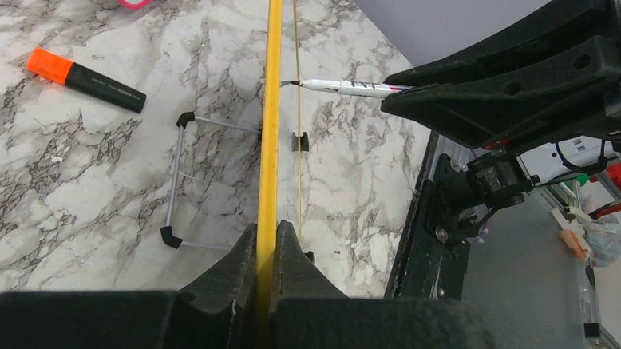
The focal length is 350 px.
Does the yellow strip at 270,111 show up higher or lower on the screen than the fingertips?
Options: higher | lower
higher
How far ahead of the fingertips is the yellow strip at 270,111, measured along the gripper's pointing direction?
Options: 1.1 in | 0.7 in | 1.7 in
1.1 in
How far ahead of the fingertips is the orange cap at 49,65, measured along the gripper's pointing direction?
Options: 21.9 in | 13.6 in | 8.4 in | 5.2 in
8.4 in
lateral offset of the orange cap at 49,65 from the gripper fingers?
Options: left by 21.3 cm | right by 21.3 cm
left by 21.3 cm
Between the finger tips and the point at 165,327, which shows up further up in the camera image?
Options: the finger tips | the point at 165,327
the finger tips
